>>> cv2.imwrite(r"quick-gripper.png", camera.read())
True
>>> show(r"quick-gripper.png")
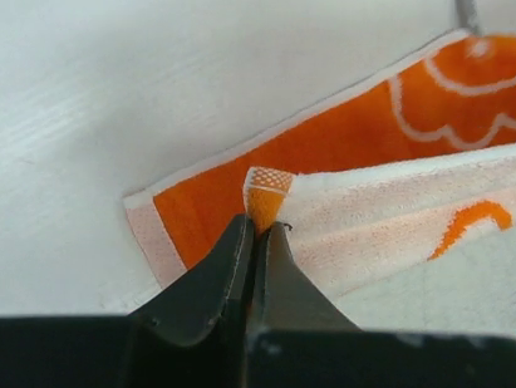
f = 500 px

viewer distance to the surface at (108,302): 27.6 centimetres.
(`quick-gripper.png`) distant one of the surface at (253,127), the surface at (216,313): The surface at (253,127).
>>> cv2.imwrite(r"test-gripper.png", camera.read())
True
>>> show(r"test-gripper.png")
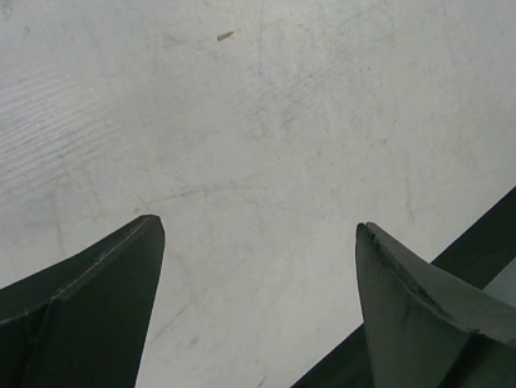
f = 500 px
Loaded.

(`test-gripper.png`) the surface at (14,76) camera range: 24.8 centimetres.
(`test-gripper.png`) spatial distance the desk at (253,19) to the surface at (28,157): 15.9 centimetres.
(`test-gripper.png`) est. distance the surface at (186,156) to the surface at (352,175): 16.6 centimetres.
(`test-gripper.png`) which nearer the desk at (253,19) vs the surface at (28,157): The surface at (28,157).
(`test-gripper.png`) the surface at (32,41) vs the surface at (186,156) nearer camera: The surface at (32,41).
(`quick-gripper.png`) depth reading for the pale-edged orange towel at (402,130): 29.6 centimetres.
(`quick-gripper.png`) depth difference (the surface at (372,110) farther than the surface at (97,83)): 3.8 centimetres.
